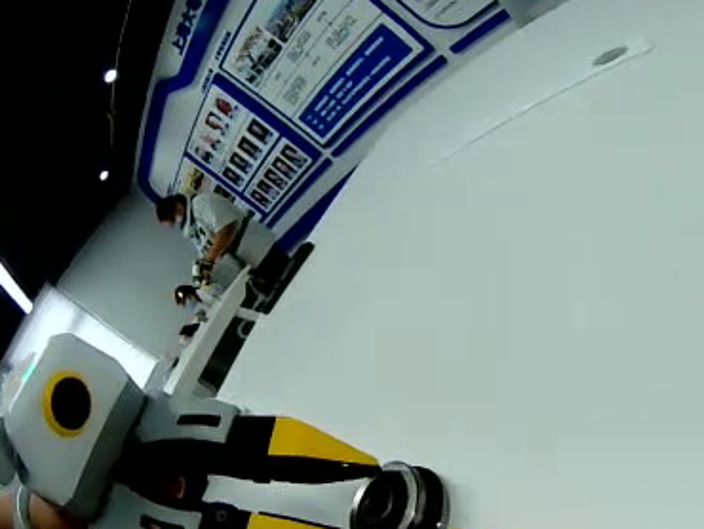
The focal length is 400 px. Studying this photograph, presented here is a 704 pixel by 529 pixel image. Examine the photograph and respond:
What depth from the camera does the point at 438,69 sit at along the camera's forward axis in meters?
2.08

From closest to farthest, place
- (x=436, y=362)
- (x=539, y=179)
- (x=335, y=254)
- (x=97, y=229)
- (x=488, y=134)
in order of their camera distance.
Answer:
(x=436, y=362) < (x=539, y=179) < (x=488, y=134) < (x=335, y=254) < (x=97, y=229)

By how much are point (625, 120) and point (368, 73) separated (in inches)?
91.73

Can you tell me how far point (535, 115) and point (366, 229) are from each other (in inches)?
10.01

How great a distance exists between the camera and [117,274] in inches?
157.98

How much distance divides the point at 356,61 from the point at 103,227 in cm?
352.3

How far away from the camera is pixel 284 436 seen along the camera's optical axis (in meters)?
0.15

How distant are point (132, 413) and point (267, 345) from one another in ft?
1.27

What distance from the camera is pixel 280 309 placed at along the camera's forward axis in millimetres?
644

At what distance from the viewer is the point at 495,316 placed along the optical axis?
190mm

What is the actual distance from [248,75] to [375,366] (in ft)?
9.30

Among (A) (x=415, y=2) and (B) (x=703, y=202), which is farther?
(A) (x=415, y=2)

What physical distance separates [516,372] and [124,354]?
4483 mm

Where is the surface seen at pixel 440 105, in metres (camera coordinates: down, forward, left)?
(-0.317, 0.738, -0.160)

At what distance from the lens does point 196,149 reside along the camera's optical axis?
341.2 centimetres

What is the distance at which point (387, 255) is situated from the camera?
384 mm

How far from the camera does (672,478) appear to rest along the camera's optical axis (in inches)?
2.83

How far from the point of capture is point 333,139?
279.2 cm

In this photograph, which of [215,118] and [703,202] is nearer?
[703,202]

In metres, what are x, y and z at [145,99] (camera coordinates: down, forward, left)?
(-1.571, 3.141, 1.901)

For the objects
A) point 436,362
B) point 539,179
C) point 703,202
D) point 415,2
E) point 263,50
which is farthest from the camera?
point 263,50

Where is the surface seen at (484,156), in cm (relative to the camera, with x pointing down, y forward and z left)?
(-10.4, 35.6, -11.9)

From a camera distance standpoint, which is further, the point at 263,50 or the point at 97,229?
the point at 97,229
